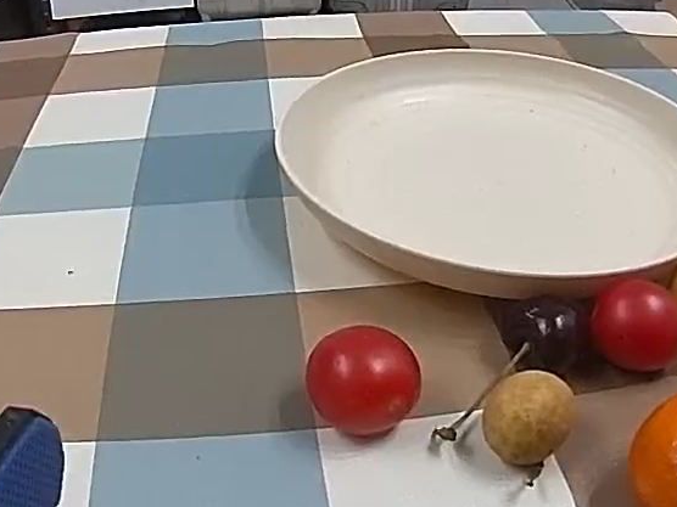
### If you rotated the image a full 360 degrees, which side of the red tomato at (363,375) would the orange at (660,451) be on, left or right?
Right.

### If we want the red tomato at (363,375) and the orange at (660,451) less likely to touch, which way should the orange at (660,451) be nudged sideways in the picture, right or left?
Right.

### Would cropping away the left half of this picture keep the part of the large white plate at (485,172) in view?
Yes.

